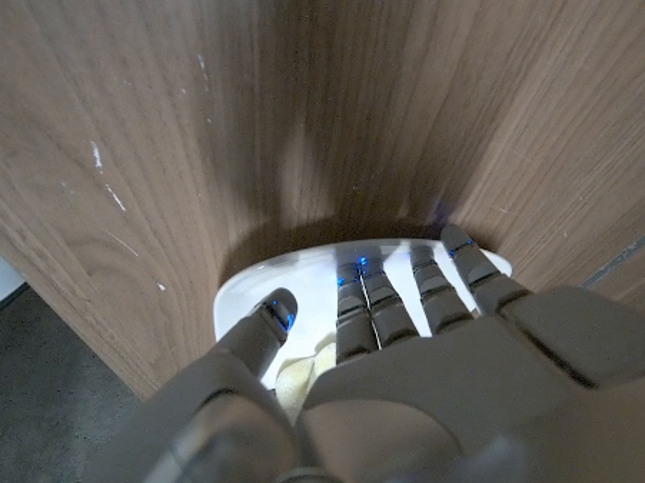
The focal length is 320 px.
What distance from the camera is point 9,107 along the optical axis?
0.12m

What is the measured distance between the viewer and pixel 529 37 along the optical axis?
111 millimetres

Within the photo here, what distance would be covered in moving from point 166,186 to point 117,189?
1.9cm

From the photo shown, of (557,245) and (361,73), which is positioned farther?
(557,245)

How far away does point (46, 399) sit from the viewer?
0.88m

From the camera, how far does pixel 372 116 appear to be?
128mm

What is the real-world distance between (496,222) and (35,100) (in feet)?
0.68

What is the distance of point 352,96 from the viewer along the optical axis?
0.12 m

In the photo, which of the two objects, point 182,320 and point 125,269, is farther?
point 182,320

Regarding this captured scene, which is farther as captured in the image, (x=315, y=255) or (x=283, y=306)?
(x=315, y=255)

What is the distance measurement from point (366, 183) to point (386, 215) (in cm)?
2.4

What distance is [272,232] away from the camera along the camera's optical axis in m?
0.17

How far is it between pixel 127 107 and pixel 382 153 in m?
0.10

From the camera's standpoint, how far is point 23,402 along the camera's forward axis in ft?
2.88

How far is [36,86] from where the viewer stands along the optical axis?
11.2 centimetres

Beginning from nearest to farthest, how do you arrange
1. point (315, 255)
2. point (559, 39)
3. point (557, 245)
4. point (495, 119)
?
point (559, 39), point (495, 119), point (315, 255), point (557, 245)

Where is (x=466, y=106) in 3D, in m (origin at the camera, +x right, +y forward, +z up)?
(0.060, 0.128, 0.051)

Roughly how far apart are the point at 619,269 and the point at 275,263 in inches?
10.57

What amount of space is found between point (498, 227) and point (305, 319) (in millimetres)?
129

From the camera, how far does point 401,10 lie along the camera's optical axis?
10.3 cm

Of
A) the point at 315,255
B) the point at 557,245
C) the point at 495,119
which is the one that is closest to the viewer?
the point at 495,119

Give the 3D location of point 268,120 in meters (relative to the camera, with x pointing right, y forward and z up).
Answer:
(-0.020, 0.126, 0.042)

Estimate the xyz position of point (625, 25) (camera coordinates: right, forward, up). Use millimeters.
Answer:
(113, 110, 74)
